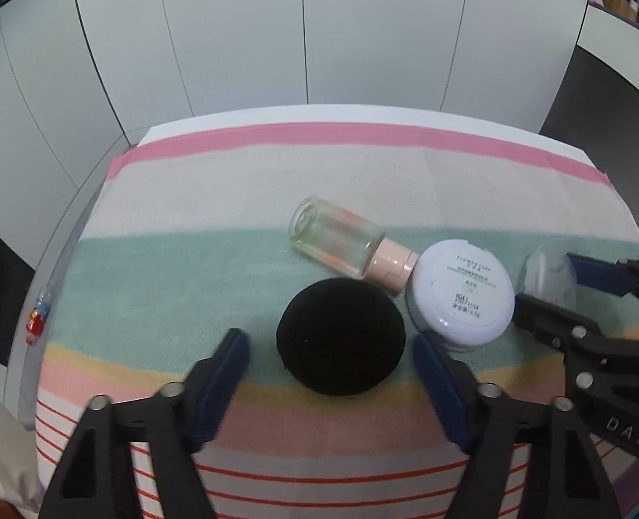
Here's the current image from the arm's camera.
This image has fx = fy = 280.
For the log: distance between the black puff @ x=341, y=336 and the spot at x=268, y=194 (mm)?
102
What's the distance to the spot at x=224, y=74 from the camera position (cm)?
78.3
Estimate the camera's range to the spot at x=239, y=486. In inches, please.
3.4
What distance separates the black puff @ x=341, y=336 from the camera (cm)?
10.9
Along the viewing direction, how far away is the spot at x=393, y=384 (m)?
0.110
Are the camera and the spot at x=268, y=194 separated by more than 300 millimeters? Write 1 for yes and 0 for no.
0
